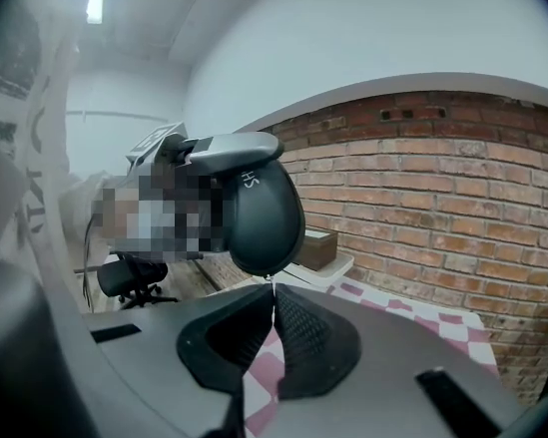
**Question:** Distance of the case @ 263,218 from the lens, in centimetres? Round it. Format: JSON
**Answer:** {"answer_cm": 11}

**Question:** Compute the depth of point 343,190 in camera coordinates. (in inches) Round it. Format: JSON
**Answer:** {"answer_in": 21}

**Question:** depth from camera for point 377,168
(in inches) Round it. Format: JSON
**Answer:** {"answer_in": 17}

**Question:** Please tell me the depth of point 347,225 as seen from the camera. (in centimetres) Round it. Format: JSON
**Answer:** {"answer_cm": 53}

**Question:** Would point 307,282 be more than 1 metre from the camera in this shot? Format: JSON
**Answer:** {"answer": false}

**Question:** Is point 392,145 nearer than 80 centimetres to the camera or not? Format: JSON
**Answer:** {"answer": true}

